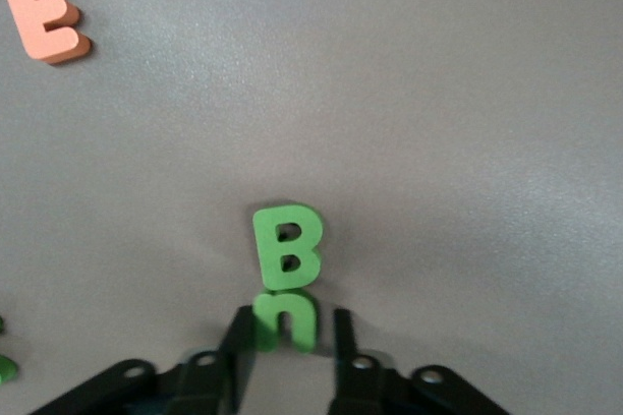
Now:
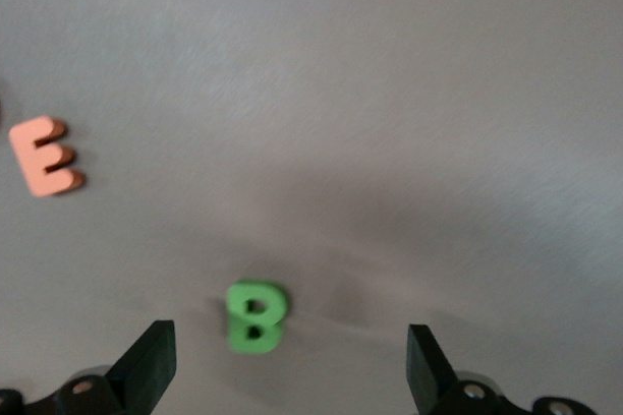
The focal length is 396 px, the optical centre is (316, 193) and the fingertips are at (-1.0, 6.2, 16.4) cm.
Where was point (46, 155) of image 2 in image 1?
[47, 7]
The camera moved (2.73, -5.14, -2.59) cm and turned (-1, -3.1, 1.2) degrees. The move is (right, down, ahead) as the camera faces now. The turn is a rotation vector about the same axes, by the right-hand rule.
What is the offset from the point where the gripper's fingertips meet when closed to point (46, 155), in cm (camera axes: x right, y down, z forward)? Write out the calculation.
Same point in image 1: (47, 7)
Lens distortion: small
Corrected for the turn = (47, 7) rotated by (1, 3.1, -1.2) degrees = (71, 10)
Shift in y = 10 − 155 = -145 px
Pixels from centre = 10 − 193 = -183 px
Depth = (focal length × move down − pixels from centre × move ahead) ÷ shift = (396 × (-5.14) − (-183) × (-2.59)) ÷ (-145) = (-2035.44 − 473.97) ÷ (-145) = -2509.41 ÷ (-145) = 17.3 cm
Right of the camera ≈ -12.0 cm
Down from the camera ≈ -1.7 cm
Offset = (right, down, depth) − fingertips = (-12.0, -1.7, 17.3) − (-1.0, 6.2, 16.4) = (-11.0, -7.9, 0.9) cm
Is that point where the fingertips would close? no
